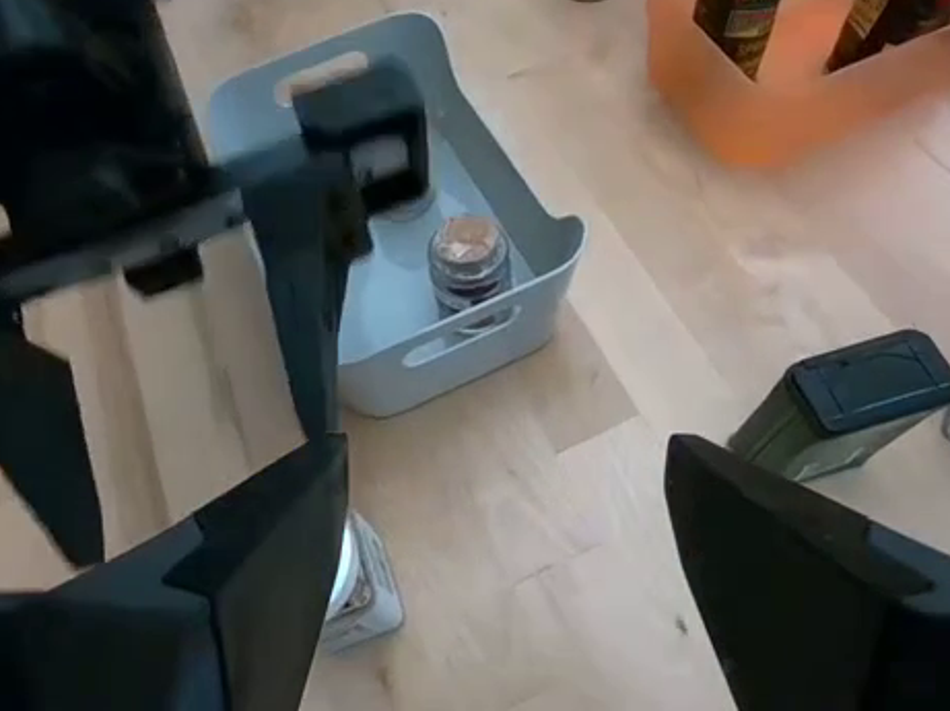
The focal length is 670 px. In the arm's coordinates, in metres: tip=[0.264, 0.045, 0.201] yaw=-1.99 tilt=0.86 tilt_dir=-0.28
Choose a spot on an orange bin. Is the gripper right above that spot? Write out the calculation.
Orange bin: pixel (763, 120)
Going straight down, the gripper lands at: (544, 608)
Gap right in the picture ≈ 0.133 m
Gap up in the picture ≈ 0.237 m
Picture right, in the arm's axes = (cos(yaw), sin(yaw)) = (cos(-1.99), sin(-1.99)) = (-0.407, -0.913)
Picture up, in the arm's axes = (-sin(yaw), cos(yaw)) = (0.913, -0.407)
Move = gap right × picture right + gap up × picture up = 0.133 × (-0.407, -0.913) + 0.237 × (0.913, -0.407) = (0.162, -0.218) m
Goal = tip + move = (0.264, 0.045) + (0.162, -0.218) = (0.426, -0.173) m
Distance to move = √(0.162² + (-0.218)²) = 0.272 m
Lined up (within 0.02 m)? 0.272 ≥ 0.02, so no
